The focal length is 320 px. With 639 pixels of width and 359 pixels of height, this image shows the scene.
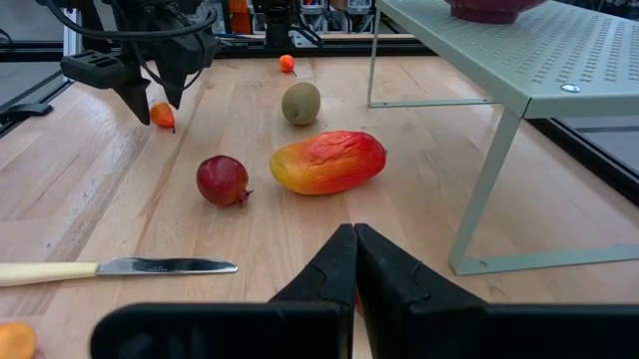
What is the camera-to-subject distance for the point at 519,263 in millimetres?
274

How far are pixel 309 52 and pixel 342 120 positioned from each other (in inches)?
11.74

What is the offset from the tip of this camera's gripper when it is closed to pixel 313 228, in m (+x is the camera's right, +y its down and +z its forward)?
(-0.019, 0.027, 0.193)

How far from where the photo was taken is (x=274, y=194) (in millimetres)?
340

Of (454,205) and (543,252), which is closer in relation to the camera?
(543,252)

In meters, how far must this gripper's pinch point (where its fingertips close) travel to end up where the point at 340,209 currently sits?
0.215

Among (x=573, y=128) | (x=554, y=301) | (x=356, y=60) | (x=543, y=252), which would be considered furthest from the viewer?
(x=356, y=60)

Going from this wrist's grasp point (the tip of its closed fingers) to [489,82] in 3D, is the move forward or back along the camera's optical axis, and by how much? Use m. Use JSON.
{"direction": "forward", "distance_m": 0.091}

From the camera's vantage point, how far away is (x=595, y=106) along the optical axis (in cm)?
17.7

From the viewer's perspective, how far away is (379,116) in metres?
0.485

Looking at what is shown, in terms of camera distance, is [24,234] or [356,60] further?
[356,60]

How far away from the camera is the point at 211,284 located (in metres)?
0.254

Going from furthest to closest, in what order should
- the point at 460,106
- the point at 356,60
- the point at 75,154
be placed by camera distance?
the point at 356,60 > the point at 460,106 > the point at 75,154

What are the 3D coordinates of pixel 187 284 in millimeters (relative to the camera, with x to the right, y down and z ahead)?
(-107, 83, 254)

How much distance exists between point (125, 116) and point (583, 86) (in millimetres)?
531

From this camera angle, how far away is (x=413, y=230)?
303 millimetres

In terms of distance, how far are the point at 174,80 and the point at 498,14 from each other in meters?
0.350

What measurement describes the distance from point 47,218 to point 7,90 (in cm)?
39.6

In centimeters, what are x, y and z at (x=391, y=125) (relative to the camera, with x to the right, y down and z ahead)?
(10.2, -8.0, 46.6)

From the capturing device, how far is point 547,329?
3.4cm

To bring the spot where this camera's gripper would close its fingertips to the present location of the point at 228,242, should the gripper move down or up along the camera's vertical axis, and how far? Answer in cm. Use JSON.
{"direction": "down", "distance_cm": 3.8}

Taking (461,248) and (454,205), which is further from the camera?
(454,205)

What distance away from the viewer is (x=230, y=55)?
678mm

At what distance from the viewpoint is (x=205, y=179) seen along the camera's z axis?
0.991 feet

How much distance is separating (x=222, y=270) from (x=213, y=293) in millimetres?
20

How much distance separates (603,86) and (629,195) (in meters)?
0.242

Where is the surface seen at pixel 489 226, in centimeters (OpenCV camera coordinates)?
(16.2, 4.5, 30.8)
